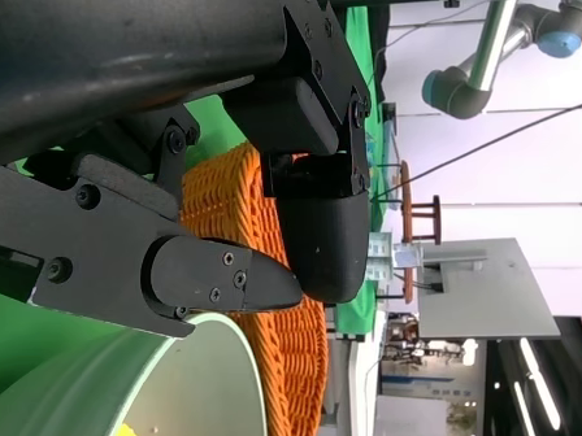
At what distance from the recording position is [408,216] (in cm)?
116.7

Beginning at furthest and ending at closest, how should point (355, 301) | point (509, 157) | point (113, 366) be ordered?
point (509, 157), point (355, 301), point (113, 366)

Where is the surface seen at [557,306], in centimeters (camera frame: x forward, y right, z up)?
(257.2, 135.9, -45.3)

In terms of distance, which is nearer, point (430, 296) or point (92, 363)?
point (92, 363)

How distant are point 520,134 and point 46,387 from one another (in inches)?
85.68

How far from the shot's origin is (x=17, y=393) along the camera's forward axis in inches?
7.33

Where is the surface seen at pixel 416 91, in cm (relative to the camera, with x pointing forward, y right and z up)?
(201.3, 50.3, 50.9)

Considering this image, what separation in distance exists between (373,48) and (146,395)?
43.55 inches

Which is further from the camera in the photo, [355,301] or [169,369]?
[355,301]

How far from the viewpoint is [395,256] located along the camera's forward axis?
1.083 meters

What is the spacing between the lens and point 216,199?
0.354m

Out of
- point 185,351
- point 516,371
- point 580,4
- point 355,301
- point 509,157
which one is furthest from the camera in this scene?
point 516,371

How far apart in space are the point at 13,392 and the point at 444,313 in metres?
1.392

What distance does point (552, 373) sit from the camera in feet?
18.910

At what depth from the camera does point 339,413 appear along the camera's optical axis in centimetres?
128.8

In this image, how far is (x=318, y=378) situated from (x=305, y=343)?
0.039 m

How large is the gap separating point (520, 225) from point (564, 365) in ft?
13.639

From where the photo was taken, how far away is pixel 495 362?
5.960 meters

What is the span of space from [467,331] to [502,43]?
0.802 m

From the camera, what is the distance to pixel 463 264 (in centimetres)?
161.1

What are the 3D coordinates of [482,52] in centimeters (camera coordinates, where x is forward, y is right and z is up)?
(140.1, 54.0, 46.7)

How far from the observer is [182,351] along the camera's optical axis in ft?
0.906

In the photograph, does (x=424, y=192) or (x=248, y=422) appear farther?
(x=424, y=192)
